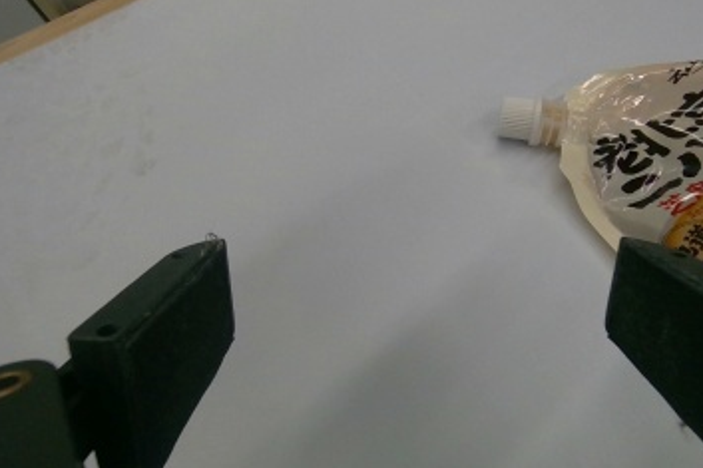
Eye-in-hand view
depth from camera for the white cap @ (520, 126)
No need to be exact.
19 cm
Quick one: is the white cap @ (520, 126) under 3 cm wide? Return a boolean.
true
